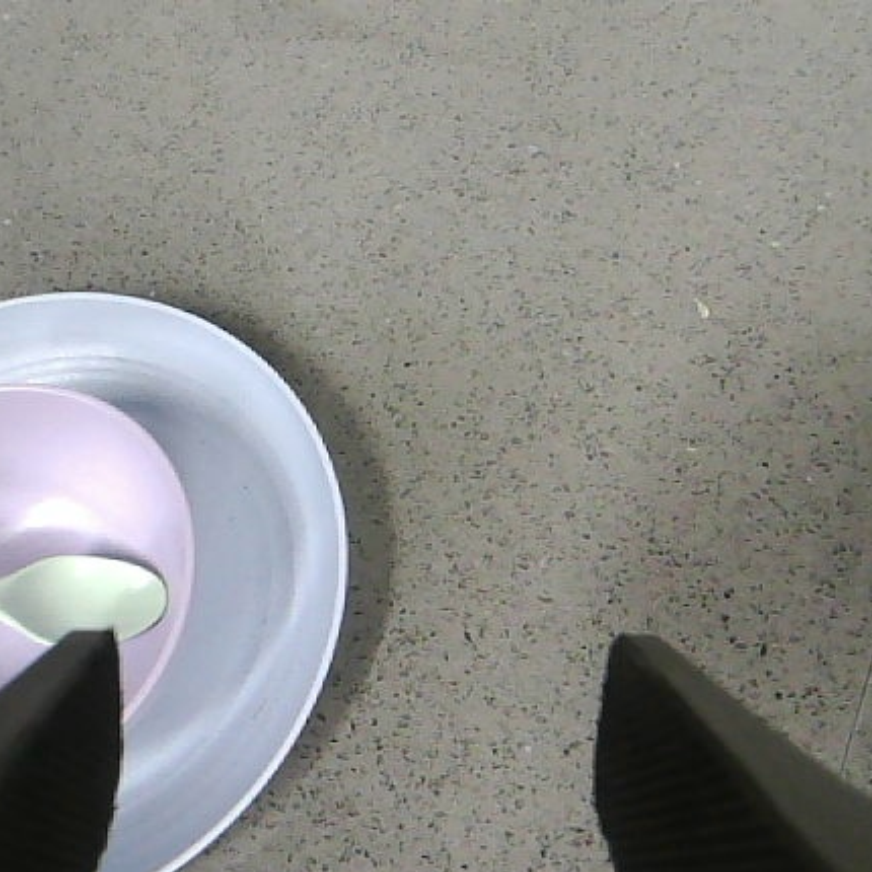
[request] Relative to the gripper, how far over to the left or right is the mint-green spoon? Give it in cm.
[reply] 10.1 cm left
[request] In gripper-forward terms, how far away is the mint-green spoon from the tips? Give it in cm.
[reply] 19.7 cm
